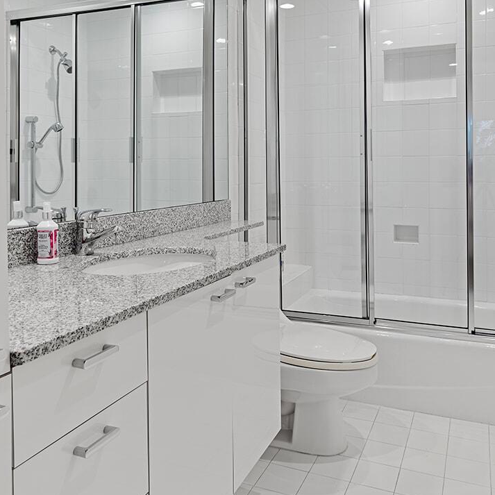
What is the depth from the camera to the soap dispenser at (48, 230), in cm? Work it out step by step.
Edges: (47, 203), (47, 264)
True span parallel to the image plane: about 18.7 cm
Apparent span = 264 - 203 = 61 px
Focal length: about 460 px
Depth = focal length * true span / apparent span = 460 * 18.7 / 61 = 141.0 cm
